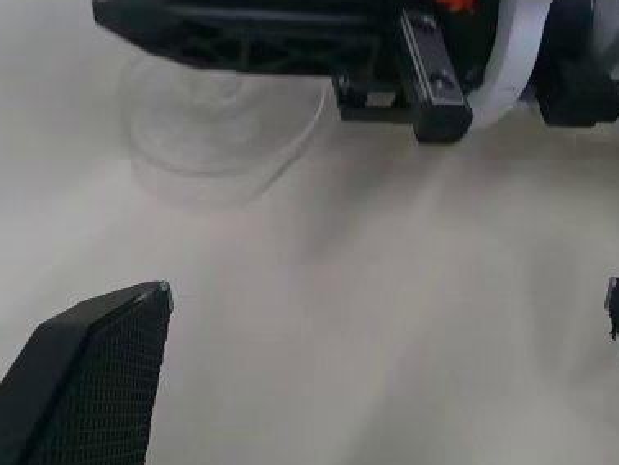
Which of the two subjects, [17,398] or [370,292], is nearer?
[17,398]

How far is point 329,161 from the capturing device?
22.8cm

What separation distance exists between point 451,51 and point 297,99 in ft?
0.253

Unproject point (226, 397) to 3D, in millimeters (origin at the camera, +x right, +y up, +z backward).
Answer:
(-22, -44, -172)

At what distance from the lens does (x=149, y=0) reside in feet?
0.529

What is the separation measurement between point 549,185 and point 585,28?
0.246 feet

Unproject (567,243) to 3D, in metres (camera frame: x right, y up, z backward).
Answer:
(0.094, -0.004, -0.229)

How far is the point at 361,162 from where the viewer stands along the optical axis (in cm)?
23.1

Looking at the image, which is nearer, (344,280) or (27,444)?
(27,444)

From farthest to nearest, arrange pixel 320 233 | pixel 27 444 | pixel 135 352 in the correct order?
pixel 320 233, pixel 135 352, pixel 27 444

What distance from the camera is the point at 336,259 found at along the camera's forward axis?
20.5 centimetres

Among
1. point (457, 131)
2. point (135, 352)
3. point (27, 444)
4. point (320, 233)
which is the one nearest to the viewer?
point (27, 444)

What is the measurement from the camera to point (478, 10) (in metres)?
0.168

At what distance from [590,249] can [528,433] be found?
79 millimetres

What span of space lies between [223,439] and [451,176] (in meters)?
0.127

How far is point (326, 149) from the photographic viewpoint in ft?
0.758

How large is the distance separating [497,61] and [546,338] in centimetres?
9.0

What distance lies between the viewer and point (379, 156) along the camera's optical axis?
23.5 centimetres

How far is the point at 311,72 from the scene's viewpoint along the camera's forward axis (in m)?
0.186

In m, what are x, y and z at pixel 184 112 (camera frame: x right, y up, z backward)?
(-0.043, 0.041, -0.225)

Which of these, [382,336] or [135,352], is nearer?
[135,352]

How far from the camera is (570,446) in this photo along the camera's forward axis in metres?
0.185

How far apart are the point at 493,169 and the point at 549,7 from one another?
78mm
